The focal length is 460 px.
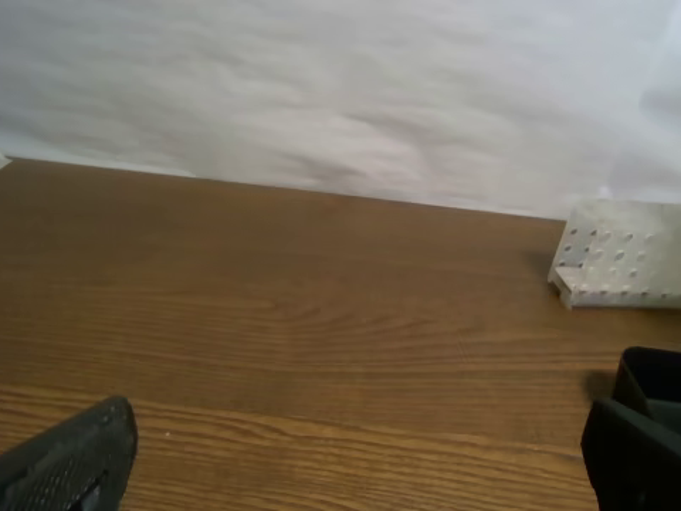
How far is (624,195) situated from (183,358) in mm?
580

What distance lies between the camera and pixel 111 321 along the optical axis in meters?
0.382

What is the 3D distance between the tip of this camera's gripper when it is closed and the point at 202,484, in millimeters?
212

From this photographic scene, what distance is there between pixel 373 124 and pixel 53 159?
1.507 ft

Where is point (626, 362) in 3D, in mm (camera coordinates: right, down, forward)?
(213, 80, 332)

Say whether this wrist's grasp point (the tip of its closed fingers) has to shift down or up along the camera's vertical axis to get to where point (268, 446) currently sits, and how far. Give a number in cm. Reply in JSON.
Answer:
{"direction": "down", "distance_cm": 8.4}

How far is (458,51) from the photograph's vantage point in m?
0.539

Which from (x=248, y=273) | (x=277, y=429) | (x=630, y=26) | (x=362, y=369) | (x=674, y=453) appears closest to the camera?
(x=674, y=453)

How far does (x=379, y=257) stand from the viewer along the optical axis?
0.503 meters

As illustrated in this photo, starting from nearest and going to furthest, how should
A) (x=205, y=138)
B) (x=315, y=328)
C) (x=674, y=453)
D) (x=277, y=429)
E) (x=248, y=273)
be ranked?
(x=674, y=453), (x=277, y=429), (x=315, y=328), (x=248, y=273), (x=205, y=138)

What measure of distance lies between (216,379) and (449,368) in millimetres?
179

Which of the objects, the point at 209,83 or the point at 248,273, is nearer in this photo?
the point at 248,273

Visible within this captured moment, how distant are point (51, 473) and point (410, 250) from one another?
0.465m

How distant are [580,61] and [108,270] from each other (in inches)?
22.32

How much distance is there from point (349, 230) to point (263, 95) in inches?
8.18

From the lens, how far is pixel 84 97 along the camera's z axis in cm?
61.5

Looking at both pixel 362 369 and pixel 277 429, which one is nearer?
pixel 277 429

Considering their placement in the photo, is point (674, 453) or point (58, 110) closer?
point (674, 453)

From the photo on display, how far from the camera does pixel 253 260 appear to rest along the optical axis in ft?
1.567

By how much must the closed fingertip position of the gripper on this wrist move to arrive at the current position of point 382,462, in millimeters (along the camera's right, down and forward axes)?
(23, 93, 190)

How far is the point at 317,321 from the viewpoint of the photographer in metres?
0.402

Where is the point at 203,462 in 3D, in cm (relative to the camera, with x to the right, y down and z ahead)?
(-8.2, 12.5, 27.9)

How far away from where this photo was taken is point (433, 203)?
0.637 meters

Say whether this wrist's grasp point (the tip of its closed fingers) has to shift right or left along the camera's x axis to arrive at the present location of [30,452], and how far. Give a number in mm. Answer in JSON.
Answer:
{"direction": "left", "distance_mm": 52}

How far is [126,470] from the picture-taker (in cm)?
9.8

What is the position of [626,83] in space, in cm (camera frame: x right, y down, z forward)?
(34.3, -20.7, 53.6)

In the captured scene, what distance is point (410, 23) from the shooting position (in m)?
0.529
